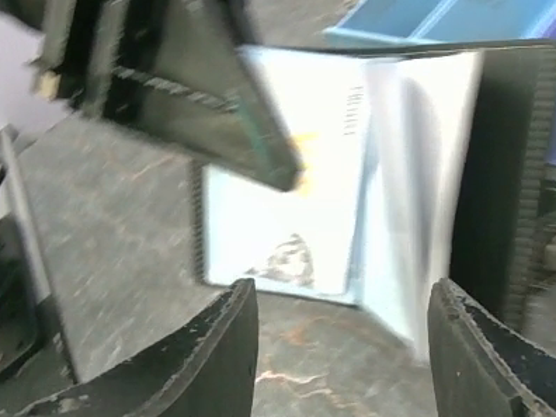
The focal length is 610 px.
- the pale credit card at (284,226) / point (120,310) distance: 0.25 meters
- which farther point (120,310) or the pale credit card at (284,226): Point (120,310)
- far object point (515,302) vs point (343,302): Point (343,302)
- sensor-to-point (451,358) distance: 0.11 meters
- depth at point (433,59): 0.18 meters
